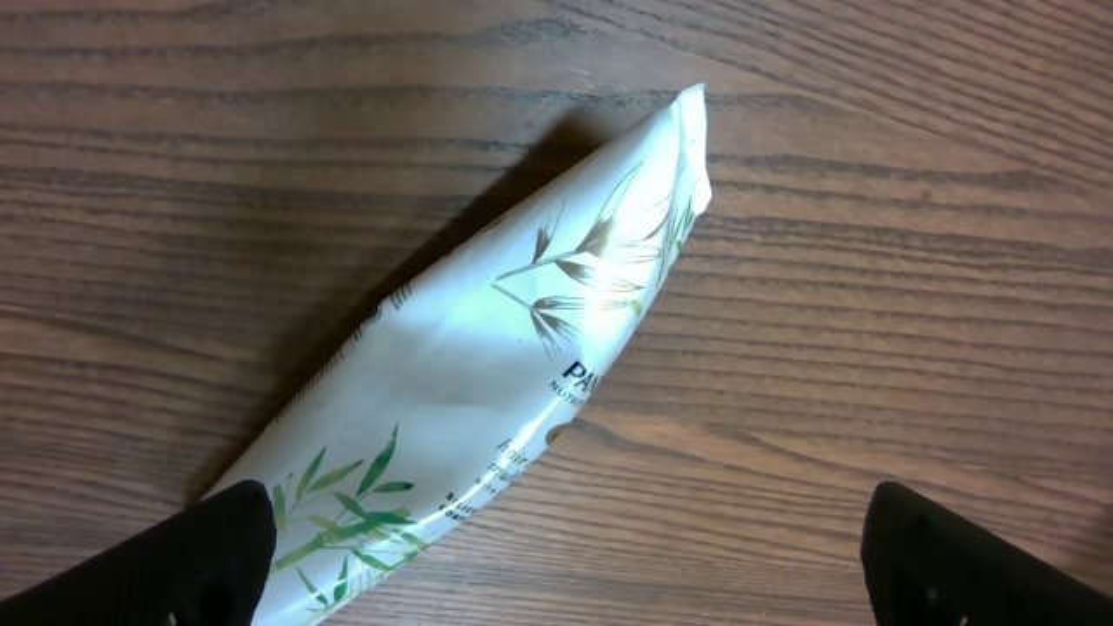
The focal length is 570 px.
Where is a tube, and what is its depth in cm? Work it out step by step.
Location: (446, 393)
Endpoints: (407, 284), (556, 433)
Size in pixels = √((556 − 407)² + (433 − 284)²) = 211 px
Physical size ≈ 5.7 cm
Depth = focal length × physical size / size in pixels = 570 × 5.7 / 211 = 15.4 cm
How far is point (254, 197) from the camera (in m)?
0.17
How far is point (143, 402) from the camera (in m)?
0.18
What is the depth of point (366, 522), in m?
0.15
